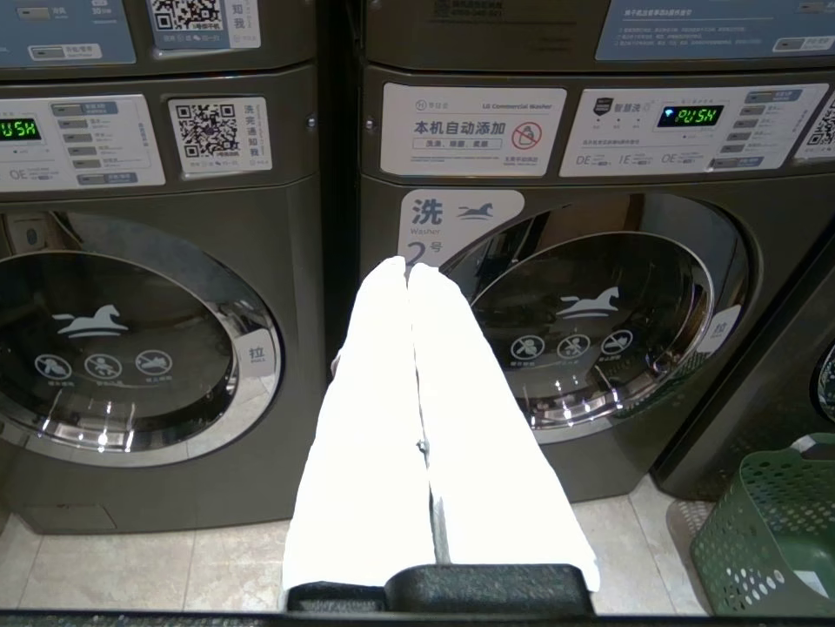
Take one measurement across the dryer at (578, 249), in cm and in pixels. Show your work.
Physical size ~ 64.4 cm
Edge pixels: (359, 249), (808, 251)
Apparent size = sqrt((808 - 359)**2 + (251 - 249)**2) = 449 px
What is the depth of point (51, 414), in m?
0.941
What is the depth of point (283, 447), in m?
1.064
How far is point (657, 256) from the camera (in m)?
0.801
